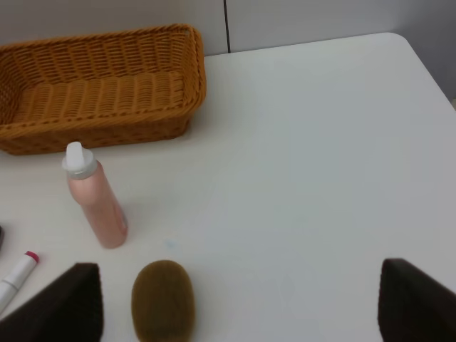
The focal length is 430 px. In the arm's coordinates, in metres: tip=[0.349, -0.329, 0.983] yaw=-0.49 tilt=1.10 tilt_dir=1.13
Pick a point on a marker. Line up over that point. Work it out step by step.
Marker: at (23, 268)
Going straight down, the gripper lands: below the picture
Offset right in the picture ≈ -0.230 m
Offset up in the picture ≈ 0.153 m
Picture right, in the arm's axes = (cos(yaw), sin(yaw)) = (cos(-0.49), sin(-0.49)) = (0.882, -0.471)
Picture up, in the arm's axes = (-sin(yaw), cos(yaw)) = (0.471, 0.882)
Move = offset right × picture right + offset up × picture up = -0.230 × (0.882, -0.471) + 0.153 × (0.471, 0.882) = (-0.131, 0.243) m
New position = tip + move = (0.349, -0.329) + (-0.131, 0.243) = (0.218, -0.086) m
Length of the move = √((-0.131)² + 0.243²) = 0.276 m
Already lined up (within 0.02 m)? 0.276 ≥ 0.02, so no
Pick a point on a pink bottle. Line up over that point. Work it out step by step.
Pink bottle: at (90, 190)
Going straight down, the gripper lands: below the picture
Offset right in the picture ≈ -0.139 m
Offset up in the picture ≈ 0.180 m
Picture right, in the arm's axes = (cos(yaw), sin(yaw)) = (cos(-0.49), sin(-0.49)) = (0.882, -0.471)
Picture up, in the arm's axes = (-sin(yaw), cos(yaw)) = (0.471, 0.882)
Move = offset right × picture right + offset up × picture up = -0.139 × (0.882, -0.471) + 0.180 × (0.471, 0.882) = (-0.038, 0.224) m
New position = tip + move = (0.349, -0.329) + (-0.038, 0.224) = (0.311, -0.105) m
Length of the move = √((-0.038)² + 0.224²) = 0.227 m
Already lined up (within 0.02 m)? 0.227 ≥ 0.02, so no
